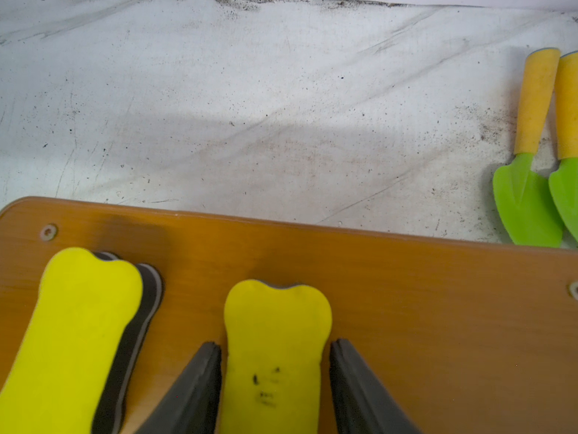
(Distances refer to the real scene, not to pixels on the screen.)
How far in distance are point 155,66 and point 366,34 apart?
271mm

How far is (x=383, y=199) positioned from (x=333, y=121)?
0.10 metres

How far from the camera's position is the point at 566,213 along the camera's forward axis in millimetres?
259

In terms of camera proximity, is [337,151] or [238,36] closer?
[337,151]

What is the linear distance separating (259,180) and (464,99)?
0.25m

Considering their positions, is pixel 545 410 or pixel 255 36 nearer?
pixel 545 410

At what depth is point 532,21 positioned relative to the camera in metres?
0.33

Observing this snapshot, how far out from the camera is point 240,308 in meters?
0.09

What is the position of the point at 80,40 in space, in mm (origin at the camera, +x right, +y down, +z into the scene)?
(-277, -218, 308)

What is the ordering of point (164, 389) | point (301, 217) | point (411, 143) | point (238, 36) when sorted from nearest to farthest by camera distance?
point (164, 389) < point (301, 217) < point (411, 143) < point (238, 36)

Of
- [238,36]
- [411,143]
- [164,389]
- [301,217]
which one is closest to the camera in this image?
[164,389]

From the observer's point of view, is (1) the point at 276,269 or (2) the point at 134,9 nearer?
(1) the point at 276,269

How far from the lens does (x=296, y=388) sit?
3.32 inches

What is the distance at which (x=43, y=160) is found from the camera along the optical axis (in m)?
0.27

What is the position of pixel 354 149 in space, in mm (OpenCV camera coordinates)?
(72, -71, 286)

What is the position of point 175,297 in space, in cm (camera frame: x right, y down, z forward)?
(-5.1, 3.4, 11.0)

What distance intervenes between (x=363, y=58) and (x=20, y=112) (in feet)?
1.41

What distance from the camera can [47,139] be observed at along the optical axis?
0.918ft

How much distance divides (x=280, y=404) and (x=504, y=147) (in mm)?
340

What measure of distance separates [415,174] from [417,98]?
0.291ft

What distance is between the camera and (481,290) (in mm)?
113

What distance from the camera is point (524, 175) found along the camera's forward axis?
0.899 feet

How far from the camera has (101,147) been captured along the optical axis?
0.28 metres
